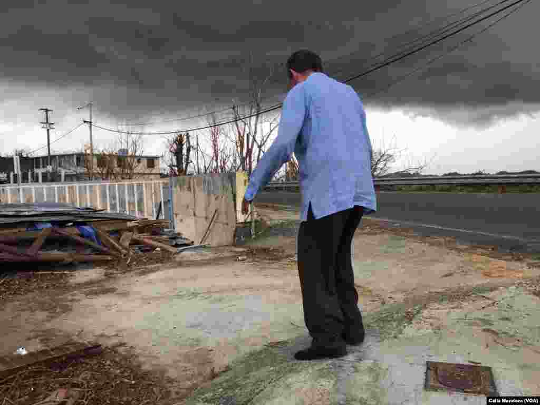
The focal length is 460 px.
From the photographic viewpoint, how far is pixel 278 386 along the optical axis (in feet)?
7.20

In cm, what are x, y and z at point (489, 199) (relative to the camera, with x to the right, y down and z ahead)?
(669, -10, 1392)

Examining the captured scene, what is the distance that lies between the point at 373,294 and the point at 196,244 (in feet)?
19.5

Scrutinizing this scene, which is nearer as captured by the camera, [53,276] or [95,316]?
[95,316]

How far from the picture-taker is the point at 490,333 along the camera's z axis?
8.86 feet

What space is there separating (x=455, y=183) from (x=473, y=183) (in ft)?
2.58

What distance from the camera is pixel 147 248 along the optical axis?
816cm

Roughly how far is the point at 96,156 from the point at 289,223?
32.8 meters

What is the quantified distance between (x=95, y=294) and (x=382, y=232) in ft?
18.9

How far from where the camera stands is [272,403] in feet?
6.71

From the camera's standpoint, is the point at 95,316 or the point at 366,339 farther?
the point at 95,316

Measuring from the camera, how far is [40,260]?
6227 mm

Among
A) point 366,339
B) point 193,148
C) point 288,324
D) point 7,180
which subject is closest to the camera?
point 366,339

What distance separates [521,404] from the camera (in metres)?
1.92

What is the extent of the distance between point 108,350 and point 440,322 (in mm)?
2172

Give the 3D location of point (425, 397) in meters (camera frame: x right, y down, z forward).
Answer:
(0.68, 0.85, 1.99)

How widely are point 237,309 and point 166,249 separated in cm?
448

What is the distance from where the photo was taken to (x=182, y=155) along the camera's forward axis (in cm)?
2727

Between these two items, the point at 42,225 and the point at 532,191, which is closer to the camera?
the point at 42,225

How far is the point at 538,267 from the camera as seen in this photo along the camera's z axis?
5.21m

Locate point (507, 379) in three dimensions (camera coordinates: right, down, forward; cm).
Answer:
(109, 82, 211)

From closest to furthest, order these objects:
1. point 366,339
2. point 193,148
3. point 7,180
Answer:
point 366,339 → point 193,148 → point 7,180

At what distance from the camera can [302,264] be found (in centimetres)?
258
